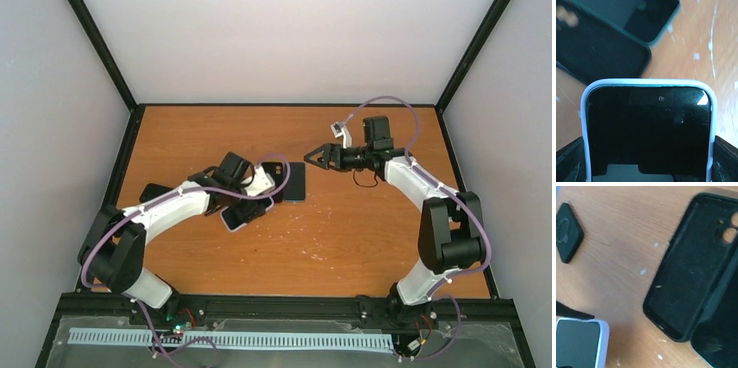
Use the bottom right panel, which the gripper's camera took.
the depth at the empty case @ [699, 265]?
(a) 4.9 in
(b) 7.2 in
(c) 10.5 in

c

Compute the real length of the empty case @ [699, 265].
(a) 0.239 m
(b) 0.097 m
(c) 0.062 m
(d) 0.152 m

d

